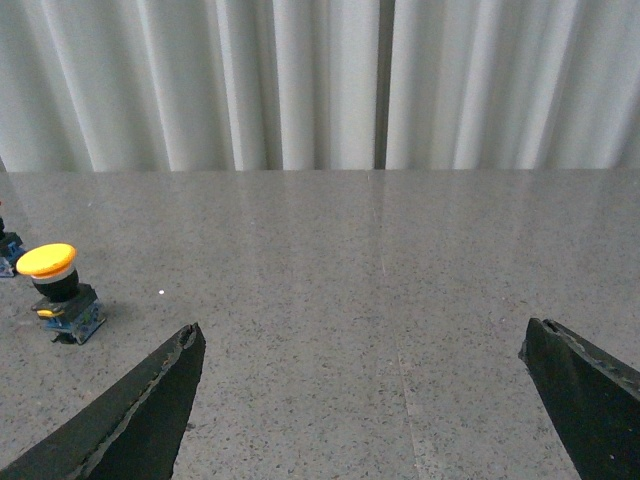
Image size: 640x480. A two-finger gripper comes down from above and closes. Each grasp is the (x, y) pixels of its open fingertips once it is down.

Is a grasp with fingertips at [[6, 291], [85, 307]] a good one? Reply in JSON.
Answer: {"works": true}

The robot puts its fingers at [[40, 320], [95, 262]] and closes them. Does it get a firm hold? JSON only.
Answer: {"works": true}

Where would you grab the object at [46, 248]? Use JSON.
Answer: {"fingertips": [[14, 305], [100, 275]]}

